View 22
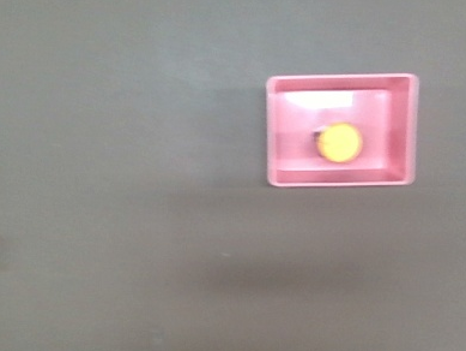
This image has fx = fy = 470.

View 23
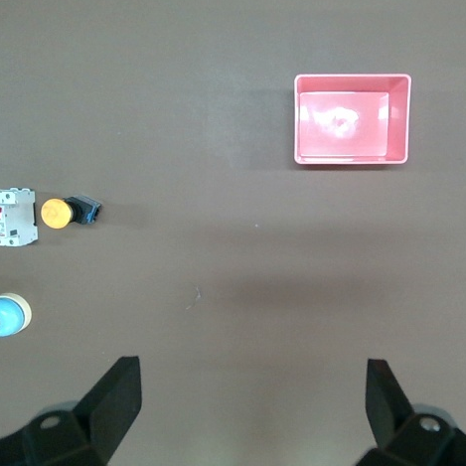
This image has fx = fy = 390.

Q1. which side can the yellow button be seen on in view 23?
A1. left

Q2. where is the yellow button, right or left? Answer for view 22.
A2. right

